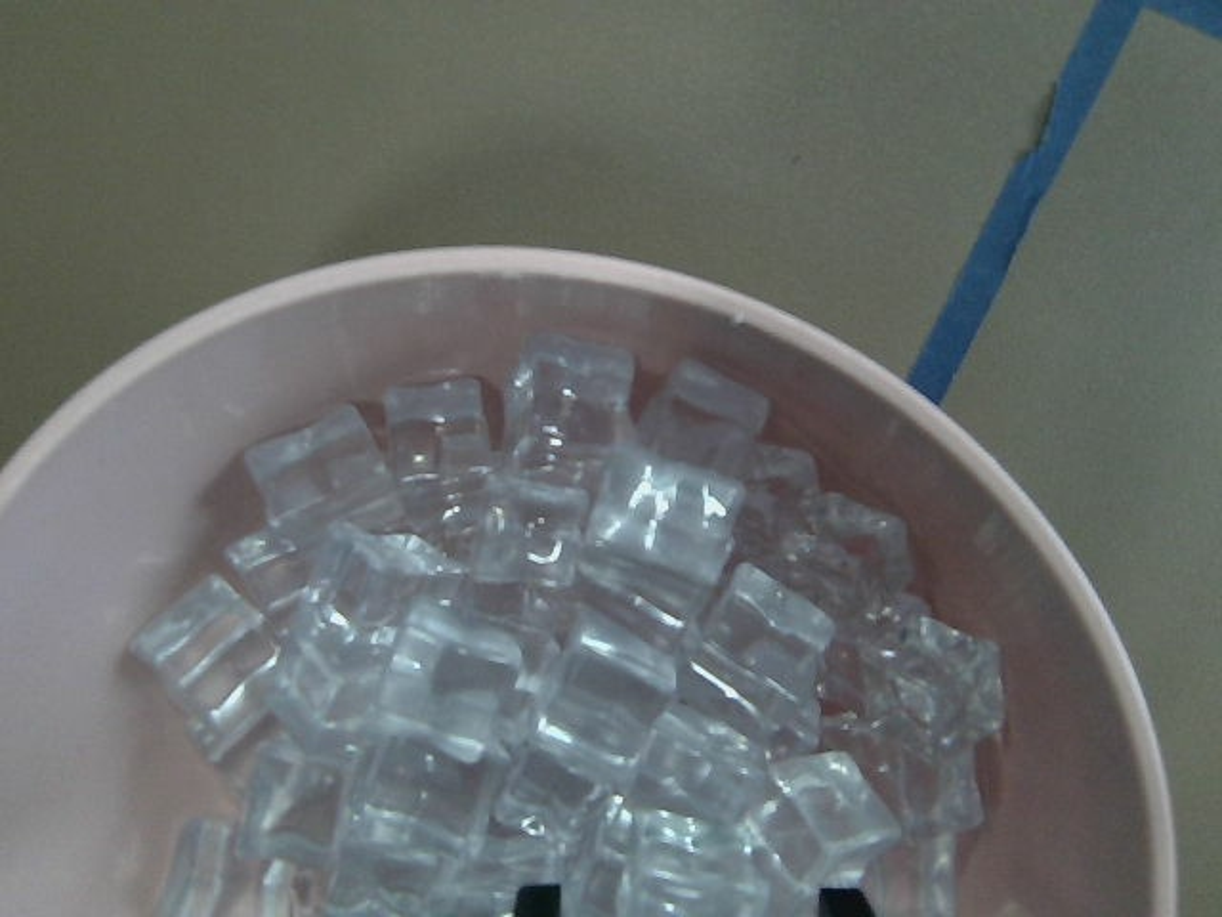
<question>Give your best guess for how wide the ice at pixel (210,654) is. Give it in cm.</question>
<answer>2.4 cm</answer>
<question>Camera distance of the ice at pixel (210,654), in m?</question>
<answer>0.186 m</answer>
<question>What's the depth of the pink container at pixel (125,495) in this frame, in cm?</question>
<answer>15.6 cm</answer>
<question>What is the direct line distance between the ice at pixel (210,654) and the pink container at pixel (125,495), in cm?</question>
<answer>4.6 cm</answer>
